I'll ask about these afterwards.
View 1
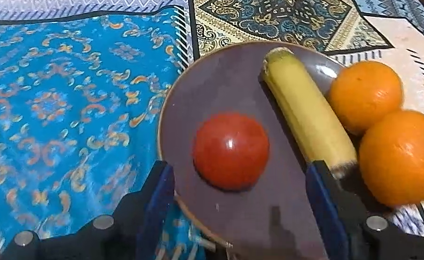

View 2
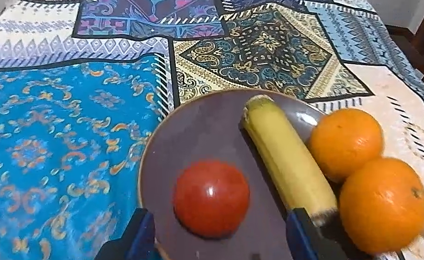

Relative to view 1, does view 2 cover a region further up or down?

Up

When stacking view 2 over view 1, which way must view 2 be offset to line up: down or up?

Up

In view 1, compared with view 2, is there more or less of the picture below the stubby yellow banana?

More

